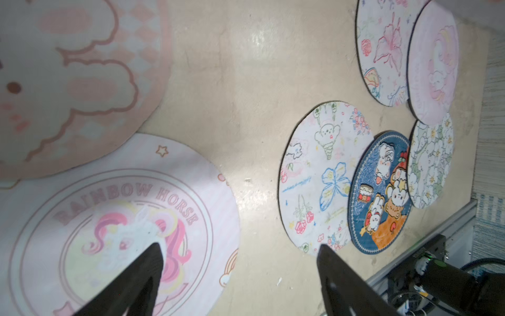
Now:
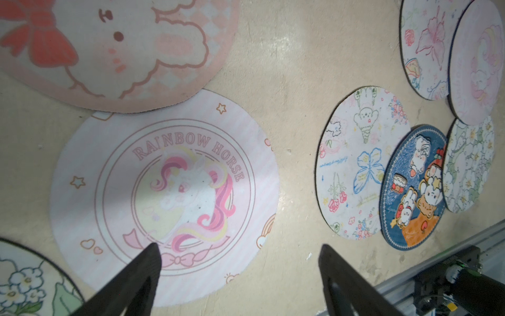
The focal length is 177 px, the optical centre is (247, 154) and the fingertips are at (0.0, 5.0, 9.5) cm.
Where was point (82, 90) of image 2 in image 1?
out of view
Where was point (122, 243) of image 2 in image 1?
out of view
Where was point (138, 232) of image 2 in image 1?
[73, 303]
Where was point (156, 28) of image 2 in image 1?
[66, 72]
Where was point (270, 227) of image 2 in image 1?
[233, 263]
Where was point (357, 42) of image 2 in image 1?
[312, 58]
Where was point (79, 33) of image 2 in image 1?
out of view
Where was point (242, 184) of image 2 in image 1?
[196, 226]
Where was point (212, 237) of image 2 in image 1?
[167, 288]
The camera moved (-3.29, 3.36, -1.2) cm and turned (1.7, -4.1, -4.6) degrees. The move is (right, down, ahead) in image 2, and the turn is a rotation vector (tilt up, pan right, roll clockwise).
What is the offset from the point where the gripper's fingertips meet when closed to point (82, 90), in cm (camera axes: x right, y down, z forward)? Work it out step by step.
Same point in image 1: out of view, so can't triangulate
Estimated depth ≈ 11.8 cm
Right of the camera ≈ -11.0 cm
Down from the camera ≈ -4.0 cm
Offset = (right, down, depth) - fingertips = (-11.0, -4.0, 11.8) - (0.0, 5.0, 9.5) = (-11.0, -9.0, 2.3) cm
Between the fingers? no
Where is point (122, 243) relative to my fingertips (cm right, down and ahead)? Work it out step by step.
Same point in image 1: out of view, so can't triangulate
Estimated depth ≈ 13.8 cm
Right of the camera ≈ -9.7 cm
Down from the camera ≈ 6.6 cm
Offset = (right, down, depth) - fingertips = (-9.7, 6.6, 13.8) - (0.0, 5.0, 9.5) = (-9.7, 1.6, 4.3) cm
Between the fingers? no
